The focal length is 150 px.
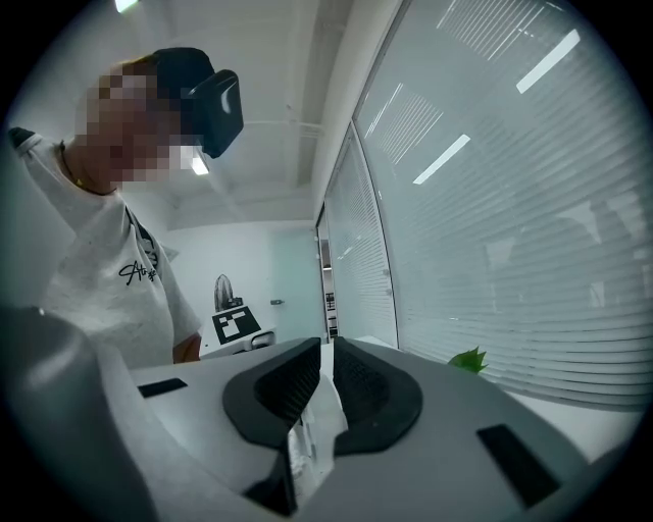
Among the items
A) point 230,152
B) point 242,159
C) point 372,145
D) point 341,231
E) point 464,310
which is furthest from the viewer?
point 242,159

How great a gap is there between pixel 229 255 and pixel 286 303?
1.260 metres

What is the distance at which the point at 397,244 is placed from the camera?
0.647 metres

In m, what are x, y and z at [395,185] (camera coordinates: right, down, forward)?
(0.293, -0.342, 0.608)

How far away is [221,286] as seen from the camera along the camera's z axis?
2.125 meters

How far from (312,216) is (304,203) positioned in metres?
0.330

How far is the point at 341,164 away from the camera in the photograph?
49.26 inches

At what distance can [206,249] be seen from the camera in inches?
89.12

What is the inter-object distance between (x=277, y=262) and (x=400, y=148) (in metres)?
2.327

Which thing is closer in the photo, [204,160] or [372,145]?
[372,145]

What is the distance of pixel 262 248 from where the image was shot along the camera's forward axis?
8.134 feet

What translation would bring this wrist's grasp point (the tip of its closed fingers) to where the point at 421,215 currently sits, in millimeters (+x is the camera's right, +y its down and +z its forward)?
(341, -222, 388)

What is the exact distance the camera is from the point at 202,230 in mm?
2292

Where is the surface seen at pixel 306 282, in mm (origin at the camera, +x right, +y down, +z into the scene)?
(-368, 338, 2528)

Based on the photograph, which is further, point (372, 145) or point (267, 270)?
point (267, 270)

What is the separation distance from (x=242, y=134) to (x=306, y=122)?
3.137 feet

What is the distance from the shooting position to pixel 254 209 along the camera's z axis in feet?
8.446

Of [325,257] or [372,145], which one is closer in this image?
[372,145]

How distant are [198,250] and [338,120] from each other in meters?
2.825

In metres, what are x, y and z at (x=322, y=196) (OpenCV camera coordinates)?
(-0.077, -0.867, 1.923)

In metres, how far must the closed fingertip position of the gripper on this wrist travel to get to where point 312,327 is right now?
2.558

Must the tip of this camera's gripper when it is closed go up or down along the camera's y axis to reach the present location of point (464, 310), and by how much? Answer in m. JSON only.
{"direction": "down", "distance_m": 0.085}

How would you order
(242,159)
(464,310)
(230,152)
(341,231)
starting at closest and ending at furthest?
(464,310), (341,231), (230,152), (242,159)

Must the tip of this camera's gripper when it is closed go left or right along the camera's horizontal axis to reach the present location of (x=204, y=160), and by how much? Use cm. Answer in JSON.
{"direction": "left", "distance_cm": 155.4}

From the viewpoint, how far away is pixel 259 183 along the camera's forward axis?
2.699 meters

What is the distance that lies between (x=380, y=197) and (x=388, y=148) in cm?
24.4

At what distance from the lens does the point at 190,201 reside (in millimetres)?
2305
